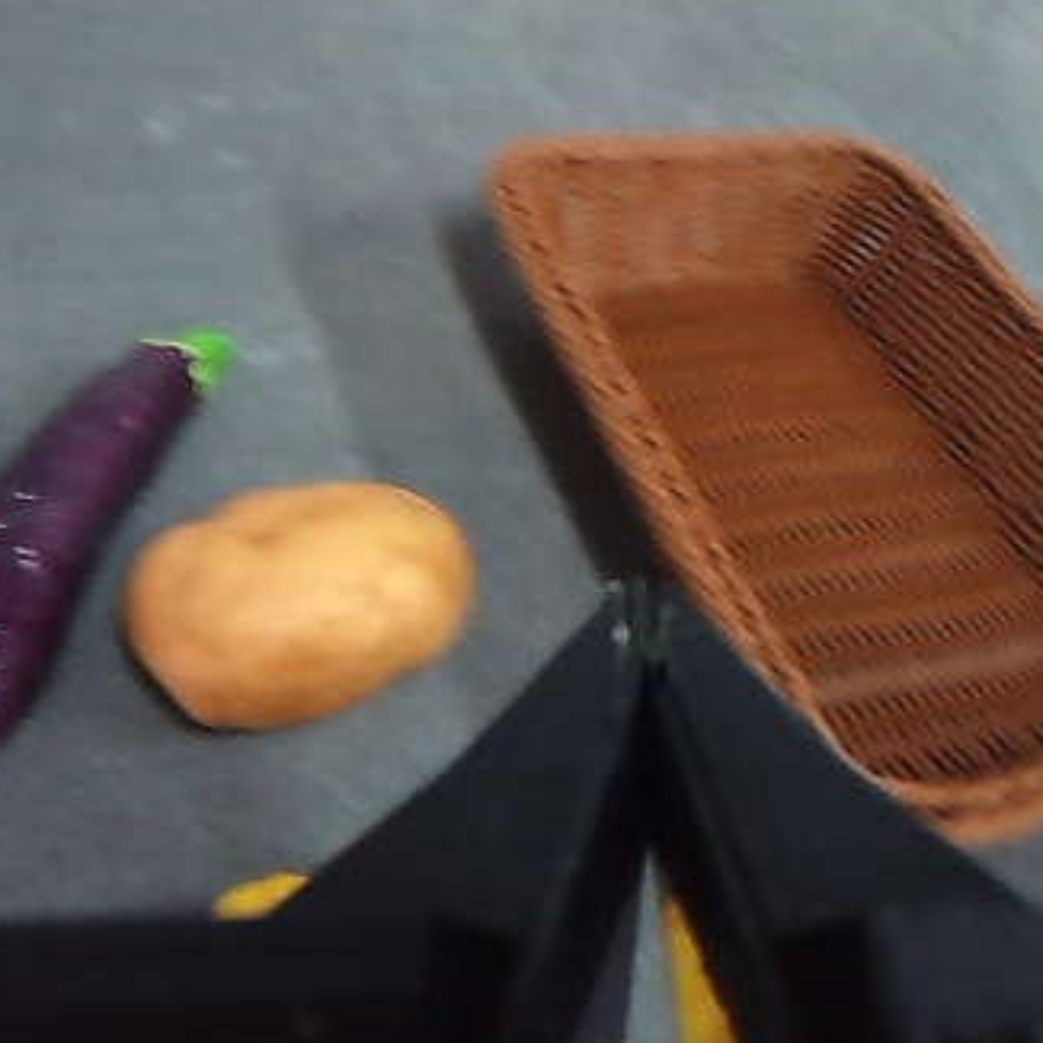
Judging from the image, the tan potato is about nine centimetres long.
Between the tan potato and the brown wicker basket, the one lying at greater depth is the brown wicker basket.
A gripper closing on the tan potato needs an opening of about six centimetres.
